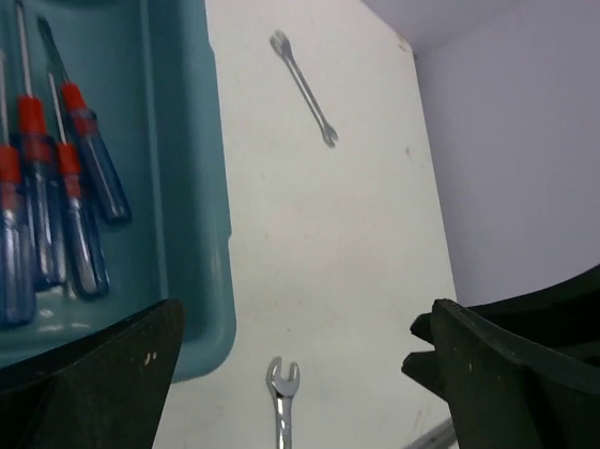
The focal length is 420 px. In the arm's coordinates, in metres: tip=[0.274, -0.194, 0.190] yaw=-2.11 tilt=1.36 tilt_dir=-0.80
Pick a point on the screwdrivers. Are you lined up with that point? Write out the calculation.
Screwdrivers: at (52, 203)
Going straight down, the gripper lands at: (82, 357)
Gap right in the picture ≈ -0.042 m
Gap up in the picture ≈ 0.088 m
Picture right, in the arm's axes = (cos(yaw), sin(yaw)) = (cos(-2.11), sin(-2.11)) = (-0.513, -0.858)
Picture up, in the arm's axes = (-sin(yaw), cos(yaw)) = (0.858, -0.513)
Move = gap right × picture right + gap up × picture up = -0.042 × (-0.513, -0.858) + 0.088 × (0.858, -0.513) = (0.097, -0.009) m
Goal = tip + move = (0.274, -0.194) + (0.097, -0.009) = (0.371, -0.203) m
Length of the move = √(0.097² + (-0.009)²) = 0.097 m
Lined up (within 0.02 m)? 0.097 ≥ 0.02, so no
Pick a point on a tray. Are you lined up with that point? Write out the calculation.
Tray: at (193, 214)
Going straight down, the gripper lands at: (82, 357)
Gap right in the picture ≈ 0.018 m
Gap up in the picture ≈ 0.083 m
Picture right, in the arm's axes = (cos(yaw), sin(yaw)) = (cos(-2.11), sin(-2.11)) = (-0.513, -0.858)
Picture up, in the arm's axes = (-sin(yaw), cos(yaw)) = (0.858, -0.513)
Move = gap right × picture right + gap up × picture up = 0.018 × (-0.513, -0.858) + 0.083 × (0.858, -0.513) = (0.062, -0.058) m
Goal = tip + move = (0.274, -0.194) + (0.062, -0.058) = (0.336, -0.252) m
Length of the move = √(0.062² + (-0.058)²) = 0.085 m
Lined up (within 0.02 m)? 0.085 ≥ 0.02, so no
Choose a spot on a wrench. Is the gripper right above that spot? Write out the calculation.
Wrench: at (282, 428)
Going straight down, the gripper lands at: (82, 357)
Gap right in the picture ≈ 0.187 m
Gap up in the picture ≈ -0.046 m
Picture right, in the arm's axes = (cos(yaw), sin(yaw)) = (cos(-2.11), sin(-2.11)) = (-0.513, -0.858)
Picture up, in the arm's axes = (-sin(yaw), cos(yaw)) = (0.858, -0.513)
Move = gap right × picture right + gap up × picture up = 0.187 × (-0.513, -0.858) + (-0.046) × (0.858, -0.513) = (-0.135, -0.137) m
Goal = tip + move = (0.274, -0.194) + (-0.135, -0.137) = (0.139, -0.331) m
Length of the move = √((-0.135)² + (-0.137)²) = 0.192 m
Lined up (within 0.02 m)? 0.192 ≥ 0.02, so no
